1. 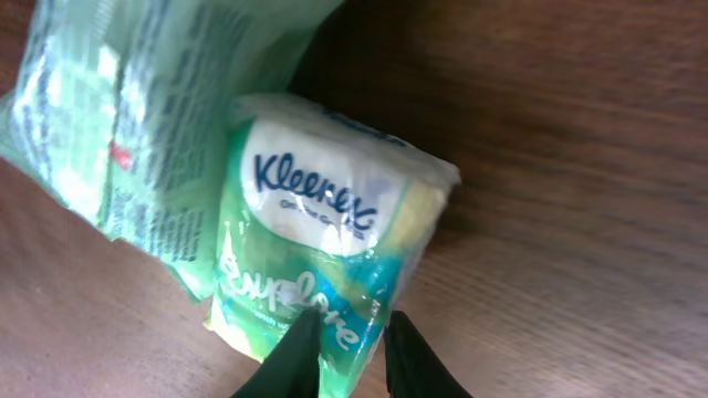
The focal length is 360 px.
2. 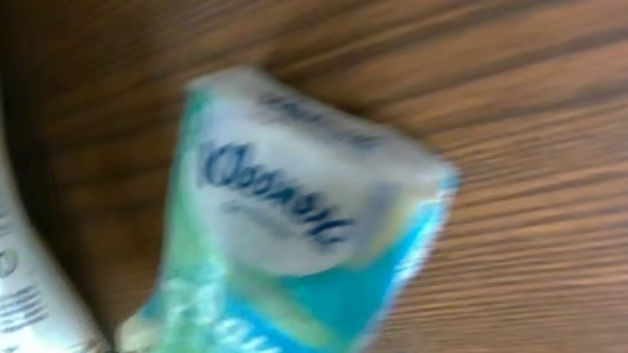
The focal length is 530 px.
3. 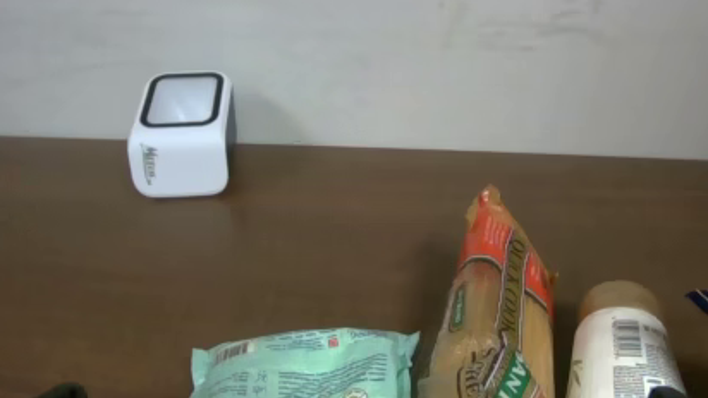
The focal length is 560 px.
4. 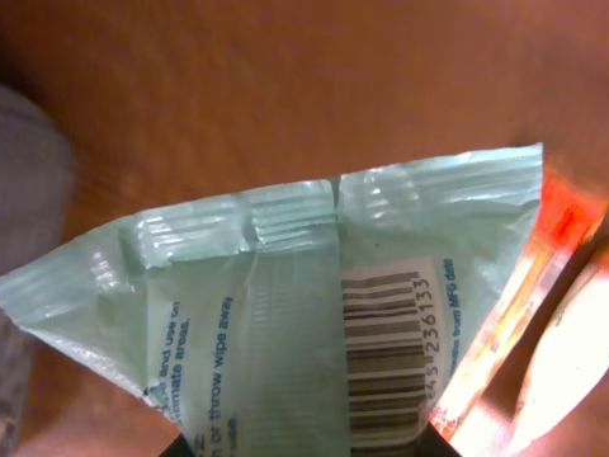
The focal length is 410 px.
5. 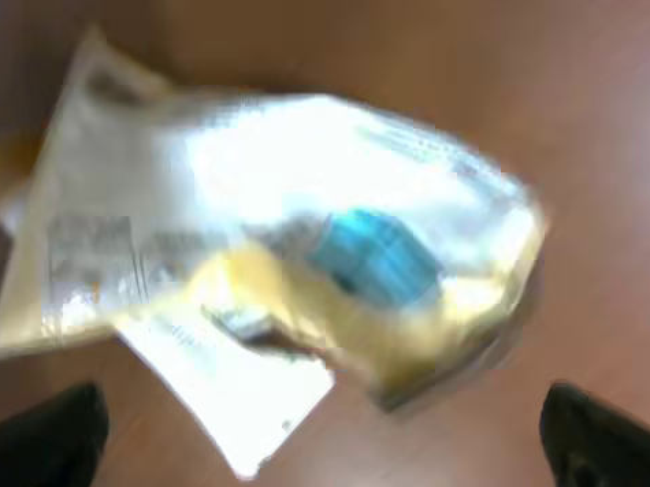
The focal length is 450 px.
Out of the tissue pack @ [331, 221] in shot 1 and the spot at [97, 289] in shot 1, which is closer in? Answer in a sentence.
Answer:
Comparing how far the tissue pack @ [331, 221] in shot 1 and the spot at [97, 289] in shot 1 are from the camera, the nearer is the tissue pack @ [331, 221] in shot 1.
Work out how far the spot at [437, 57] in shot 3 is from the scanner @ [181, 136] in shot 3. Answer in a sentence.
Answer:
The distance from the spot at [437, 57] in shot 3 to the scanner @ [181, 136] in shot 3 is 26.9cm.
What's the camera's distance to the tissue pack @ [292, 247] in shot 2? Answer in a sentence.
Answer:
The estimated depth of the tissue pack @ [292, 247] in shot 2 from the camera is 9.6cm.
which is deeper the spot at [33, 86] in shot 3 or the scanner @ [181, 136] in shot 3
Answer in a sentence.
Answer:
Comparing how far the spot at [33, 86] in shot 3 and the scanner @ [181, 136] in shot 3 are from the camera, the farther is the spot at [33, 86] in shot 3.
